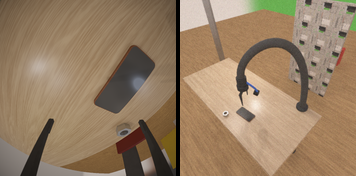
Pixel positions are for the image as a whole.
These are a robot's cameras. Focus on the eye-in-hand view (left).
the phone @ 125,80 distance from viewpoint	16.2 cm.
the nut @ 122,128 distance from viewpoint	21.6 cm.
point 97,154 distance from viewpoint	195.5 cm.
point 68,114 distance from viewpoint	21.5 cm.
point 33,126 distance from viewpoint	25.2 cm.
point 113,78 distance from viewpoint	16.0 cm.
